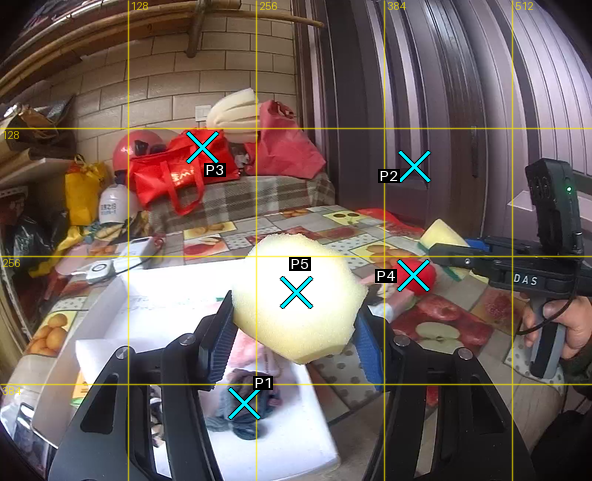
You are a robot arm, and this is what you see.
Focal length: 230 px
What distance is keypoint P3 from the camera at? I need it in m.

0.708 meters

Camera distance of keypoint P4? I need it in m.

0.269 meters

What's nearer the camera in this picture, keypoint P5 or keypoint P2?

keypoint P5

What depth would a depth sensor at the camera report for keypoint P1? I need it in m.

0.137 meters

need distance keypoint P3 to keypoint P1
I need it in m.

0.780 meters

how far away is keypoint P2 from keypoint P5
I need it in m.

0.882 meters

